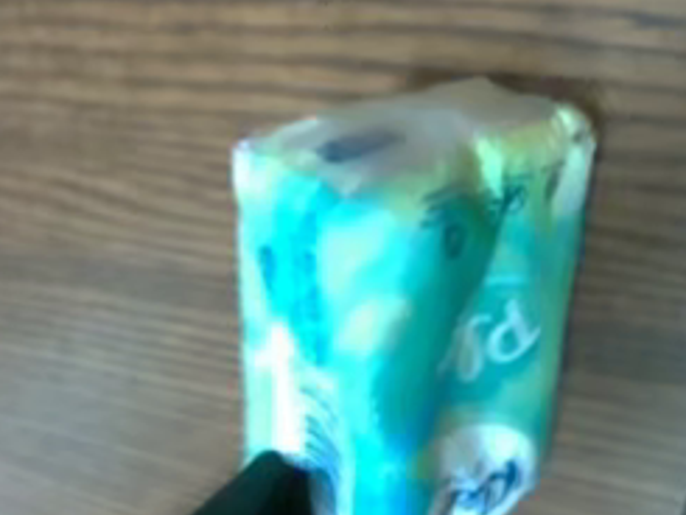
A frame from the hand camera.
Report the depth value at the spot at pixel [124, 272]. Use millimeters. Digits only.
216
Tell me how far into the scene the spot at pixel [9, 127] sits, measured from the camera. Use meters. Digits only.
0.221
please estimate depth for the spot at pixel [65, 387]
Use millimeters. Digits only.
243
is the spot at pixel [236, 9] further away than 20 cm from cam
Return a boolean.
false
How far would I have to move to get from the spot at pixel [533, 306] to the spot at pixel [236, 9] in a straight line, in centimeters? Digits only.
8.1
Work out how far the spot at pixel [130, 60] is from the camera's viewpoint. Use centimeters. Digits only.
19.3
